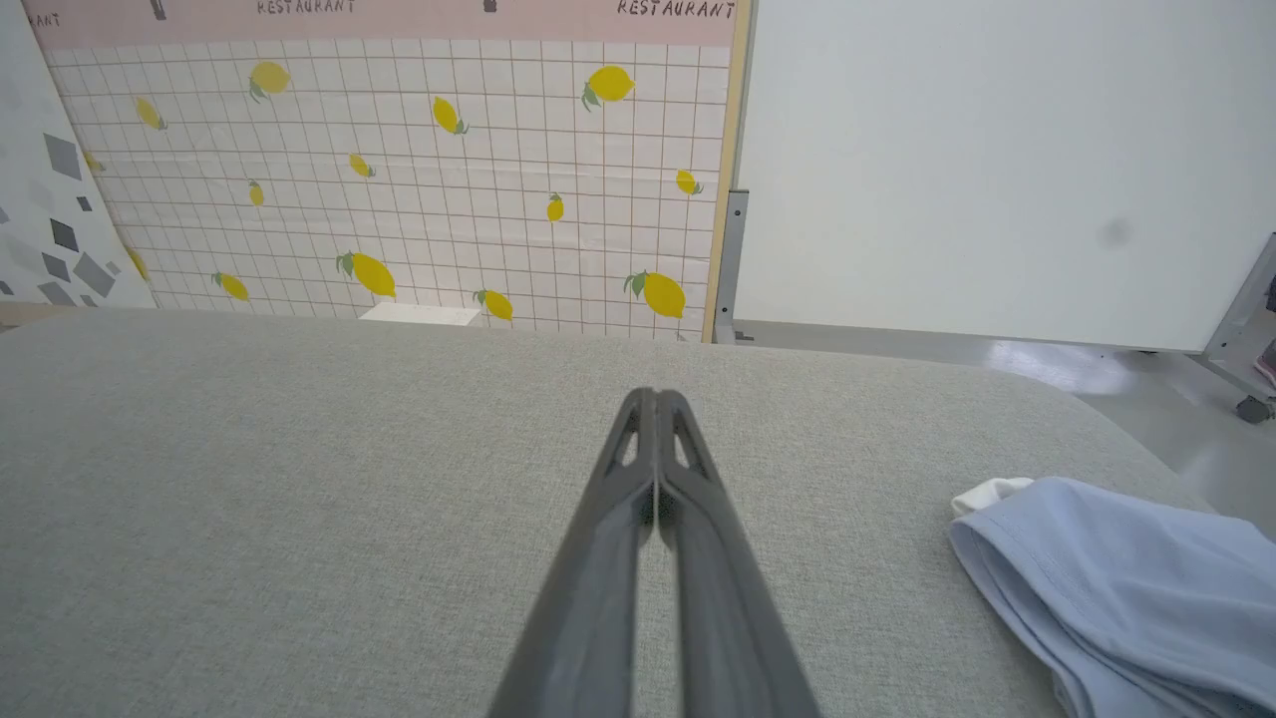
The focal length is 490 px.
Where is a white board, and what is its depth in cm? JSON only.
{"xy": [1008, 156], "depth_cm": 92.2}
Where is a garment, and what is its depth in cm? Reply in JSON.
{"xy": [994, 490], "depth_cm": 25.9}
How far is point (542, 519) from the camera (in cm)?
26.2
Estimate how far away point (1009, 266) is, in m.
1.03
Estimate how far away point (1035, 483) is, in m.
0.25
